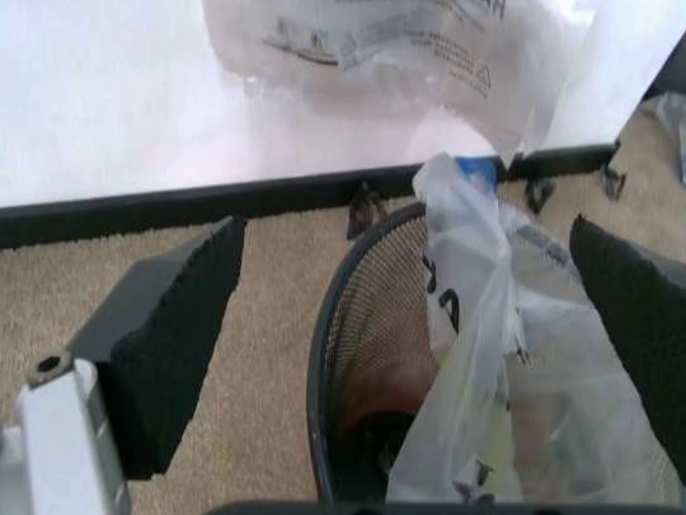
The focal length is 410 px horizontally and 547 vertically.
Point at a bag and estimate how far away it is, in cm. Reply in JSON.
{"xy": [460, 17], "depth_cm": 39.6}
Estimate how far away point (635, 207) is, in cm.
76.7
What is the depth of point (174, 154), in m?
0.479
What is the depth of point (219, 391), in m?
0.460
